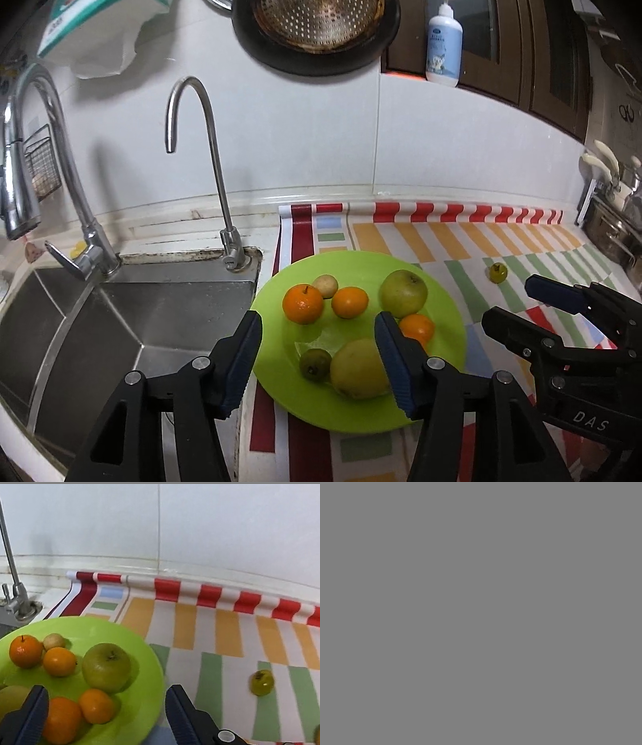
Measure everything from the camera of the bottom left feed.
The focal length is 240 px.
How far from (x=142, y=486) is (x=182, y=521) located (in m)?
0.08

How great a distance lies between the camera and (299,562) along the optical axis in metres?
0.34

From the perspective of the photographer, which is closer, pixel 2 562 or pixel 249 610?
pixel 249 610

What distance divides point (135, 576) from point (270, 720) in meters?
0.28

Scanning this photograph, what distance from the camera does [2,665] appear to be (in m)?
0.23

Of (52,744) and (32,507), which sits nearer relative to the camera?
(52,744)

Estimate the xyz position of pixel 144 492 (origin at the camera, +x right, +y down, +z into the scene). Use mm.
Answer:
(-15, -183, 324)

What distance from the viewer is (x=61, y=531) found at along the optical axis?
0.38 m

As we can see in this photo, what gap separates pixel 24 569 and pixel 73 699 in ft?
1.05

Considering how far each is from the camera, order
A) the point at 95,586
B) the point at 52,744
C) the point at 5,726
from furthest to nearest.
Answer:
the point at 95,586 > the point at 52,744 > the point at 5,726

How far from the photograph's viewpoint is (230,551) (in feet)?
1.17

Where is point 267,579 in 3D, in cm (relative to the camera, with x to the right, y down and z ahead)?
(18.3, -5.9, 36.9)

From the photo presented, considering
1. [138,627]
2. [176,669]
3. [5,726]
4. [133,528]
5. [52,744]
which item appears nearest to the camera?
[5,726]

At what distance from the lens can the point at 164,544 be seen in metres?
0.37

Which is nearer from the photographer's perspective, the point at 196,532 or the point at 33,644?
the point at 33,644

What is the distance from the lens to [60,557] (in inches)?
15.95

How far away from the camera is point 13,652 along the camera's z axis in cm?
22.8

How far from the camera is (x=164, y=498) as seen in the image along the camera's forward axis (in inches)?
12.84

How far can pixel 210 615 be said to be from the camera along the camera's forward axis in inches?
14.56

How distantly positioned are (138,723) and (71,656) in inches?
4.00

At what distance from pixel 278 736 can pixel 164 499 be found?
0.34m

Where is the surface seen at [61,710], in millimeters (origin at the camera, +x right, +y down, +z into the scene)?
(-76, 78, 168)

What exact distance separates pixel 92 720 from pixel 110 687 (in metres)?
0.04
